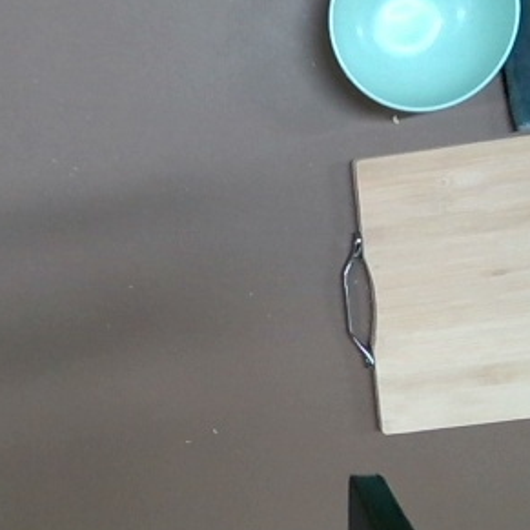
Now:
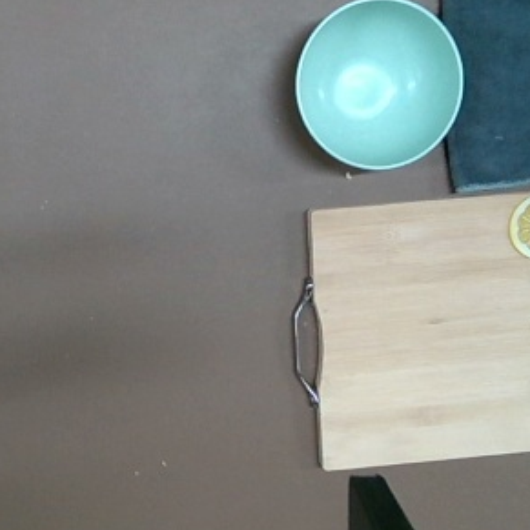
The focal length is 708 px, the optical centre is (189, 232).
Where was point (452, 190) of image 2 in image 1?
[513, 128]
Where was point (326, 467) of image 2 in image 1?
[386, 430]
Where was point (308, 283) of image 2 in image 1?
[357, 238]
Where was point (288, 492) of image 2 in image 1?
[347, 458]
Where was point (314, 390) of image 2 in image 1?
[368, 351]
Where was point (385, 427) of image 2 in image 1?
[448, 387]
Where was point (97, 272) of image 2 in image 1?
[133, 238]
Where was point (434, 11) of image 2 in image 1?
out of view
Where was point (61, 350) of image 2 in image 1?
[101, 320]
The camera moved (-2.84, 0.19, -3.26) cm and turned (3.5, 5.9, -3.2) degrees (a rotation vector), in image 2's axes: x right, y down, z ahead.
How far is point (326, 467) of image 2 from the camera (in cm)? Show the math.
Match in image 1: (386, 430)
Lens distortion: small
Corrected for the turn = (386, 430) rotated by (-3.5, -5.9, 3.2) degrees = (300, 481)
Parallax in x = 300 - 326 = -26 px
Pixels from centre = 300 - 189 = 111 px
Depth = (focal length * move right - pixels from centre * move ahead) / parallax = (708 * (-2.84) - 111 * (-3.26)) / (-26) = (-2010.72 - (-361.86)) / (-26) = -1648.86 / (-26) = 63.4 cm
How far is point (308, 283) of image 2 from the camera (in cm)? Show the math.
Match in image 1: (357, 238)
Lens distortion: small
Corrected for the turn = (357, 238) rotated by (-3.5, -5.9, 3.2) degrees = (280, 288)
Parallax in x = 280 - 308 = -28 px
Pixels from centre = 280 - 189 = 91 px
Depth = (focal length * move right - pixels from centre * move ahead) / parallax = (708 * (-2.84) - 91 * (-3.26)) / (-28) = (-2010.72 - (-296.66)) / (-28) = -1714.06 / (-28) = 61.2 cm
